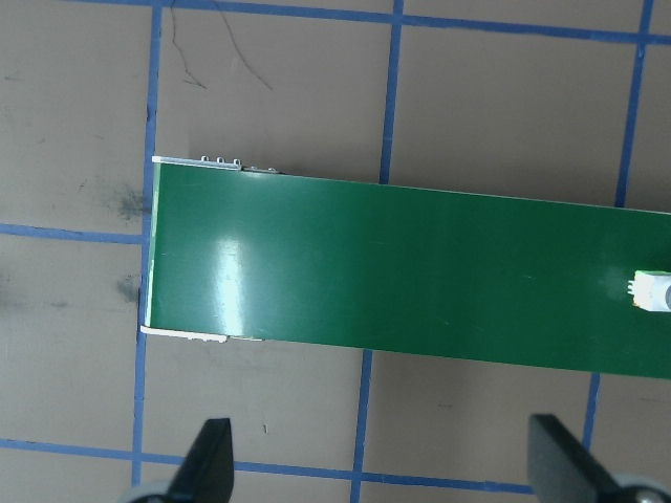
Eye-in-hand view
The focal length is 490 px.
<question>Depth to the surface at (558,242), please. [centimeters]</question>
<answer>42.8 cm</answer>
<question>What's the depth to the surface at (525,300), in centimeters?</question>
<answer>43.3 cm</answer>
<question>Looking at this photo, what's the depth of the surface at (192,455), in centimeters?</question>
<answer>12.1 cm</answer>
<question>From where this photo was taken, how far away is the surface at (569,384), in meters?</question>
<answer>0.513 m</answer>
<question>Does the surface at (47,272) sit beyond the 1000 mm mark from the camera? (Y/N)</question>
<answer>N</answer>
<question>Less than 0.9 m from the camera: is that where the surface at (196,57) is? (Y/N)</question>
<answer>Y</answer>
